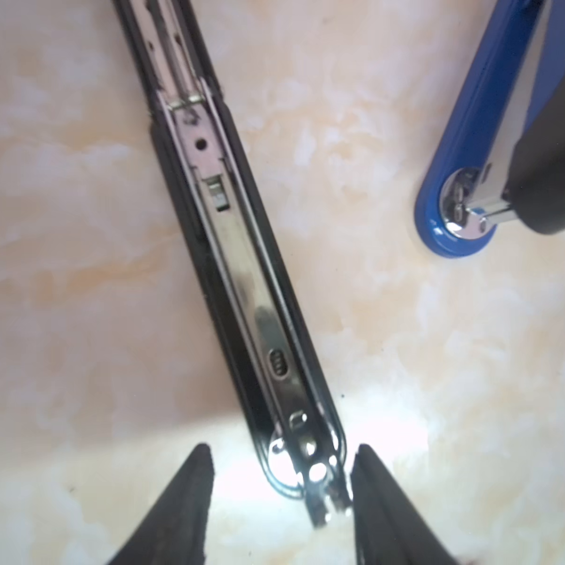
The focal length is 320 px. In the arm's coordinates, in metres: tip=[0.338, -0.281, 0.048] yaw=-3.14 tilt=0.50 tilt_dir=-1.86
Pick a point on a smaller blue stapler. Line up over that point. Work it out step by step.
Smaller blue stapler: pixel (551, 154)
Going straight down, the gripper lands at: (274, 447)
Error right in the image ≈ 0.073 m
Error up in the image ≈ 0.083 m
Image right, in the arm's axes = (cos(yaw), sin(yaw)) = (cos(-3.14), sin(-3.14)) = (-1.000, -0.002)
Image up, in the arm's axes = (-sin(yaw), cos(yaw)) = (0.002, -1.000)
Move = error right · image right + error up · image up = 0.073 · (-1.000, -0.002) + 0.083 · (0.002, -1.000) = (-0.073, -0.083) m
Goal = tip + move = (0.338, -0.281) + (-0.073, -0.083) = (0.265, -0.364) m
Distance to move = √((-0.073)² + (-0.083)²) = 0.111 m
Already lined up (within 0.02 m)? 0.111 ≥ 0.02, so no
